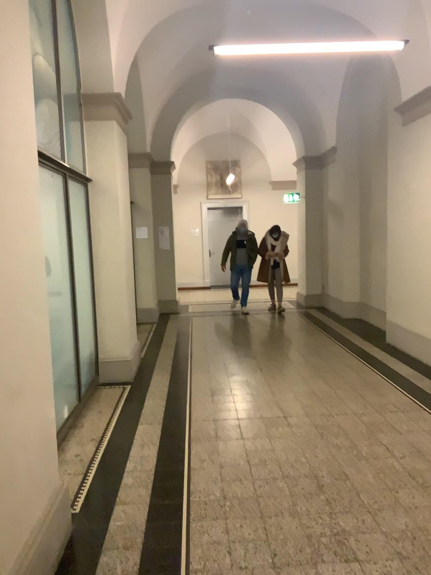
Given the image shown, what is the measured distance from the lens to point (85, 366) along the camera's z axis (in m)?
4.86

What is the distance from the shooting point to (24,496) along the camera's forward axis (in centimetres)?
200

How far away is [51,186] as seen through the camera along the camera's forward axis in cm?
378

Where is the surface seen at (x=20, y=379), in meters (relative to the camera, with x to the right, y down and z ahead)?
(-0.82, 0.41, 2.01)

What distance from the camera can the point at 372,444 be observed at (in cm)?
346

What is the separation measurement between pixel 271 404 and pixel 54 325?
2.01 meters

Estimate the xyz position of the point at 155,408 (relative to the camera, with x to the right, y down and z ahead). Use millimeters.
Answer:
(-536, 1145, 4297)

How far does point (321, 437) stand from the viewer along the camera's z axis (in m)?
3.61

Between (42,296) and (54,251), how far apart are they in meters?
1.76

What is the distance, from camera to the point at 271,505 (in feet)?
9.05

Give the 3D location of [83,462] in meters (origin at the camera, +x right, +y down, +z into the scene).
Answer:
(-0.91, 1.26, 3.32)

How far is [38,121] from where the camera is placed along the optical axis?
3.78 meters

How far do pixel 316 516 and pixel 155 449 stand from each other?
4.37 ft

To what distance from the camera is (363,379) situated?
15.9 feet

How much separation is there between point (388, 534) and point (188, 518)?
1055 millimetres

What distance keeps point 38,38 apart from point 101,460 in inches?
123

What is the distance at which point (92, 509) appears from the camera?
275 cm
